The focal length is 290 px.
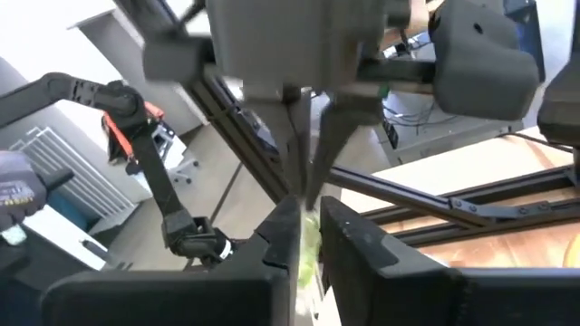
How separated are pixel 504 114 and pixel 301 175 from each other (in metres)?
0.102

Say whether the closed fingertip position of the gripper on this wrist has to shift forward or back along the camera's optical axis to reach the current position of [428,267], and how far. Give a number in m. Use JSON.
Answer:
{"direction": "back", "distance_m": 0.052}

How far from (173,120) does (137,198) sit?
1.440 m

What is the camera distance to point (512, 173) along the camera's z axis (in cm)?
43.4

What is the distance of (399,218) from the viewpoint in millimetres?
470

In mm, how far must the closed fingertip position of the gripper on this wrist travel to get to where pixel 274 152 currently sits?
266

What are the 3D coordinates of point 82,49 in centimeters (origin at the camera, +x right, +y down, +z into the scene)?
(-264.6, -144.3, 376.1)

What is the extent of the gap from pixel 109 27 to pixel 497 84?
5154 millimetres

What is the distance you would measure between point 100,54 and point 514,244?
15.771 feet

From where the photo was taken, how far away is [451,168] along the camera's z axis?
0.502m

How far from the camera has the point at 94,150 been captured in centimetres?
398.9

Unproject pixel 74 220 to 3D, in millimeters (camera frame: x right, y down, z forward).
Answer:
(-3073, 849, 4204)

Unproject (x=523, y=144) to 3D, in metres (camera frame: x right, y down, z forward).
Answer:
(0.372, -0.027, 0.463)

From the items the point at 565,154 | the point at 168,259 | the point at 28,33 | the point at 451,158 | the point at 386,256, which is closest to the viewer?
the point at 386,256

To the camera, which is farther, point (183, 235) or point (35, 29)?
point (35, 29)

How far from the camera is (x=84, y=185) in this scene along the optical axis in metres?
4.179

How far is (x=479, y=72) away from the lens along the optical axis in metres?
0.118

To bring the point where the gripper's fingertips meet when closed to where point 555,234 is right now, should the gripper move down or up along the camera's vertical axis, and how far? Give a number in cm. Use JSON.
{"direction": "down", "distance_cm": 6.7}

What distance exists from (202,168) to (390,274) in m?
4.202

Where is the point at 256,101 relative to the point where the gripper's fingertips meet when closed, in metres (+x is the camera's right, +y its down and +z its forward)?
(-0.027, -0.049, 0.043)

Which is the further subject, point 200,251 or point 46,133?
point 46,133

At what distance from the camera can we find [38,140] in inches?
148.86

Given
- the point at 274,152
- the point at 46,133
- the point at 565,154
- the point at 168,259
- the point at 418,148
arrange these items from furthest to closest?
the point at 46,133 > the point at 168,259 > the point at 418,148 > the point at 565,154 > the point at 274,152

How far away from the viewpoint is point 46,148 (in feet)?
12.600

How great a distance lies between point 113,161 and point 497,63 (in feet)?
15.474

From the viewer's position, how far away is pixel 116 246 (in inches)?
144.48

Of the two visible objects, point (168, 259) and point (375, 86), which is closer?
point (375, 86)
